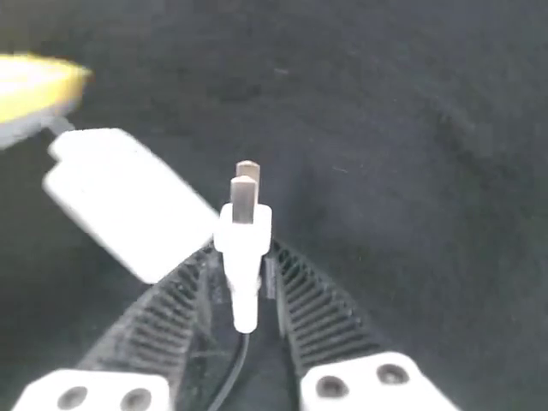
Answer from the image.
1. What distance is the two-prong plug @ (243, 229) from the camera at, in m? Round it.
around 0.11 m
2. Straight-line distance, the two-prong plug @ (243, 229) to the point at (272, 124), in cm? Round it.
around 5 cm
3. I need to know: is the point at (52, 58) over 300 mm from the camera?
no
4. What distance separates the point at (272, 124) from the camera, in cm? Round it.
around 15 cm
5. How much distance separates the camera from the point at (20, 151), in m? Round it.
around 0.14 m
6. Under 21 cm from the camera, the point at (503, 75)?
yes
